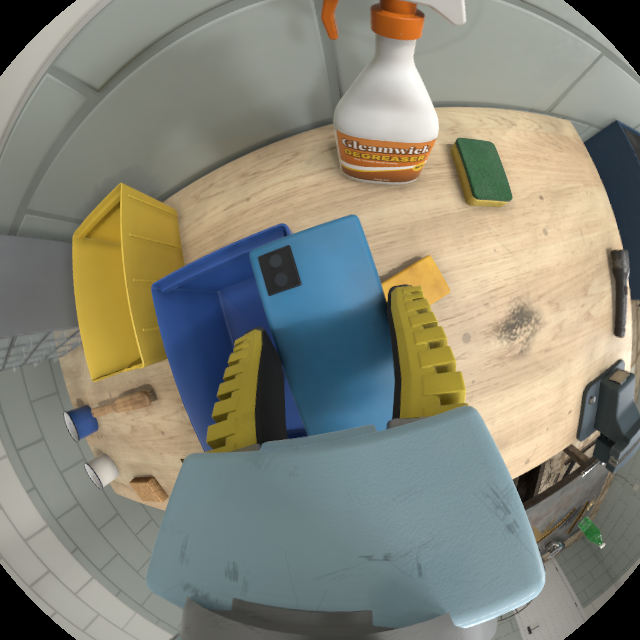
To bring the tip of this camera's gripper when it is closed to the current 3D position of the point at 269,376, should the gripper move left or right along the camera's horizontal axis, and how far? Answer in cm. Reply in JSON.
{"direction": "left", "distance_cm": 3.0}

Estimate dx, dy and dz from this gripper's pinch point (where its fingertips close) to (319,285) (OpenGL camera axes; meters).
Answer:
(-0.006, 0.027, 0.000)

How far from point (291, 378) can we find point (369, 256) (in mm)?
87

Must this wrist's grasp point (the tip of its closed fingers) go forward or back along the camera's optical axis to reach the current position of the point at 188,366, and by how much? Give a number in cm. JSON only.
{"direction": "forward", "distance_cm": 8.2}

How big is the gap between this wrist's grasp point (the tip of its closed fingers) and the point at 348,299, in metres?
0.02

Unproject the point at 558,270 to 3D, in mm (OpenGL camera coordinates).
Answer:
(368, 76, -239)

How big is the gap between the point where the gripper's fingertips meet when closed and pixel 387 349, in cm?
3.5

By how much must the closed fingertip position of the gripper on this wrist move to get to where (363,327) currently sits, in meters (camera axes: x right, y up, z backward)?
(0.019, 0.002, 0.002)

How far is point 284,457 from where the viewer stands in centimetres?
4.8

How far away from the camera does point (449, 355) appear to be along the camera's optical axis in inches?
2.79

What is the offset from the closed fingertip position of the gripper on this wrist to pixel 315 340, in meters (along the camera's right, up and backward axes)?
(-0.009, -0.005, -0.003)

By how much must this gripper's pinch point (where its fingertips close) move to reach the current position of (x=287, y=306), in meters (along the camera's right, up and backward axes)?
(-0.026, 0.015, -0.004)

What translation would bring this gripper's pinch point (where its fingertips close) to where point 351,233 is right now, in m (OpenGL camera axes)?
(0.012, 0.057, 0.006)

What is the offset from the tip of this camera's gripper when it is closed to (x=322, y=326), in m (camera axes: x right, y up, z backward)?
(-0.005, 0.003, -0.001)

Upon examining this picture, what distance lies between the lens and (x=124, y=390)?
37.4cm

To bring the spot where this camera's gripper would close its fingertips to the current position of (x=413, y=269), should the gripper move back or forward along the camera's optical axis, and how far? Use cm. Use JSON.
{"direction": "forward", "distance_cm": 11.2}

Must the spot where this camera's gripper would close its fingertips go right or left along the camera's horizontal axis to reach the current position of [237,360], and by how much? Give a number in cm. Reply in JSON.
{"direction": "left", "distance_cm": 4.8}

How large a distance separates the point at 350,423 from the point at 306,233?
0.397 feet

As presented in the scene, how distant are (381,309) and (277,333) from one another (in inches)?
2.50

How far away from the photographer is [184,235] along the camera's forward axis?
32.1cm
